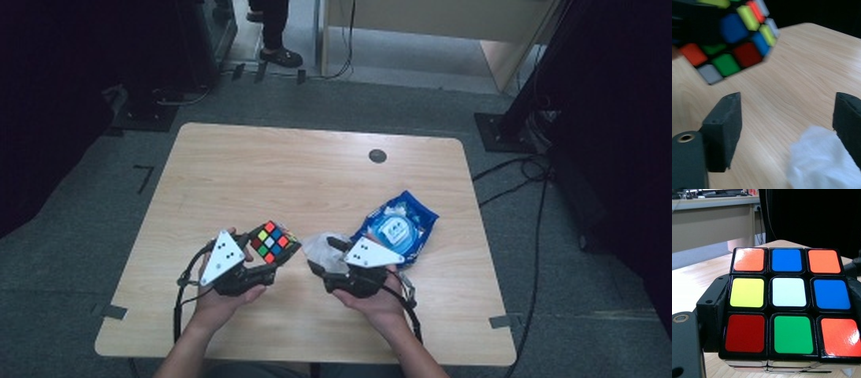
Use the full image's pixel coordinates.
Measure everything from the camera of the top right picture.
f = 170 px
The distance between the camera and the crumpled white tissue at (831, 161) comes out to 142 millimetres.
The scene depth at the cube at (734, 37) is 108 millimetres.
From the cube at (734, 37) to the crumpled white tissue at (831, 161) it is 124 millimetres.
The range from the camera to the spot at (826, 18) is 1325 millimetres.
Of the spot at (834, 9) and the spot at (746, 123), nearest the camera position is the spot at (746, 123).
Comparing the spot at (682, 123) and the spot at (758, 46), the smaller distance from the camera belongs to the spot at (758, 46).
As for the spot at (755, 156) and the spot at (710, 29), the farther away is the spot at (755, 156).
